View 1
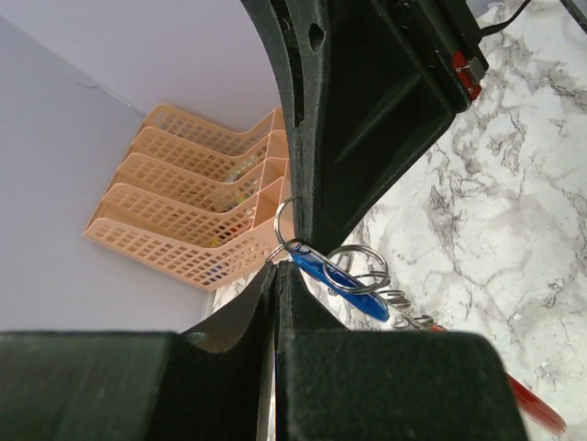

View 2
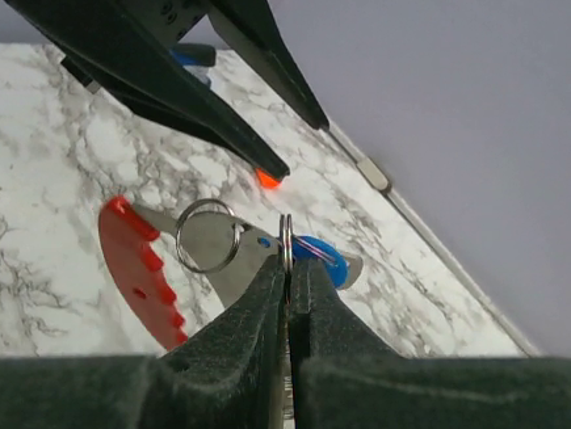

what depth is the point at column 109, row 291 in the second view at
48.0 cm.
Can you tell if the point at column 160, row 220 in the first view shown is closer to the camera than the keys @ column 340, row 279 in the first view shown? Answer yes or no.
No.
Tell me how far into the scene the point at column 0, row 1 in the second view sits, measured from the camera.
66.0 cm.
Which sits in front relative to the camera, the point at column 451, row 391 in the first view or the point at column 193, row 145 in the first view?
The point at column 451, row 391 in the first view.
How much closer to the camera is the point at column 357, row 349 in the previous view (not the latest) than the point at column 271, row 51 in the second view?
16.0 cm.
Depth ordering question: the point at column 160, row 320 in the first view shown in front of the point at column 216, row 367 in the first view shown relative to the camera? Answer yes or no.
No.
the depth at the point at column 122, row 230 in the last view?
18.5 cm.
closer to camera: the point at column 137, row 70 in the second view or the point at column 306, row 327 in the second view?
The point at column 306, row 327 in the second view.
